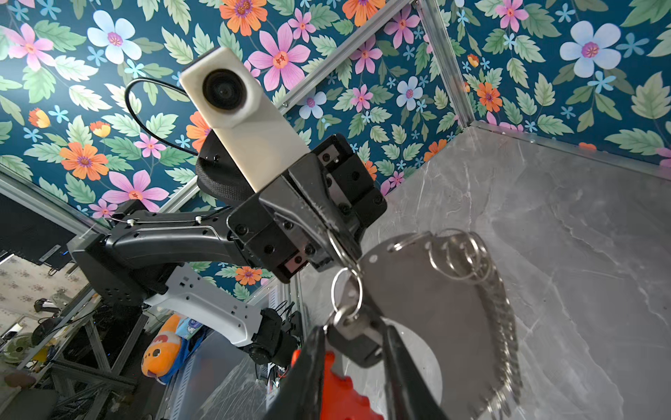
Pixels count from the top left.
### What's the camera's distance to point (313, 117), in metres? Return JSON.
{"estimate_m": 0.676}

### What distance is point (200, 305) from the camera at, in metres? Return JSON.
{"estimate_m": 0.407}

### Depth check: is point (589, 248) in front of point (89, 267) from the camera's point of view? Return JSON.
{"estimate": false}

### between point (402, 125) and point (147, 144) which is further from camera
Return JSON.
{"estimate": "point (402, 125)"}

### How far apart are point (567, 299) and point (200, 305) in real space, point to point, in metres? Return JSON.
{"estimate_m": 0.581}

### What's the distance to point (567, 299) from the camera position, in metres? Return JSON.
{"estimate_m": 0.347}

